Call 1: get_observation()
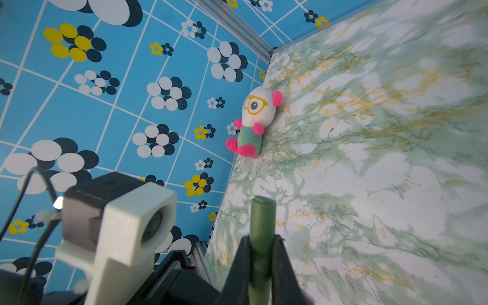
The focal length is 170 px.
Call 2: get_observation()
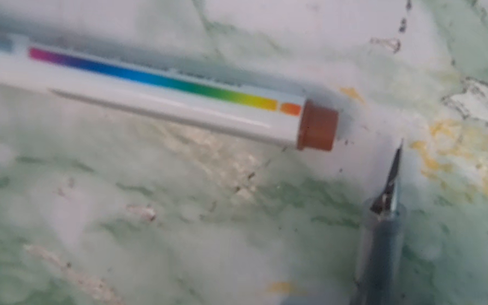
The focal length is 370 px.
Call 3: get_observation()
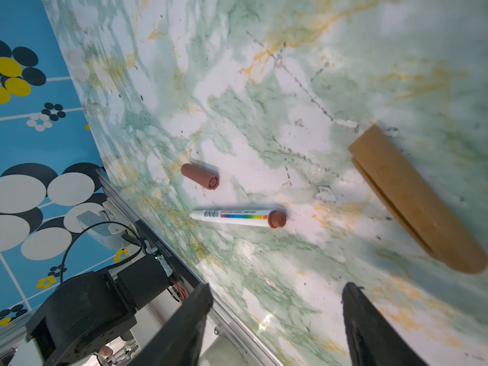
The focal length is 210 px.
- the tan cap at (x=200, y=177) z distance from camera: 17.3 centimeters.
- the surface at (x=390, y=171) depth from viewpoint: 6.5 centimeters.
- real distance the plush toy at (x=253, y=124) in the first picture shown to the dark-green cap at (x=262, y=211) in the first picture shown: 37.8 centimeters.
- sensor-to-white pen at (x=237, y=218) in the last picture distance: 15.2 centimeters.
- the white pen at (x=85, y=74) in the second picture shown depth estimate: 8.6 centimeters.
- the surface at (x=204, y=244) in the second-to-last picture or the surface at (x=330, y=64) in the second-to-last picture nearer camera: The surface at (x=330, y=64) in the second-to-last picture.
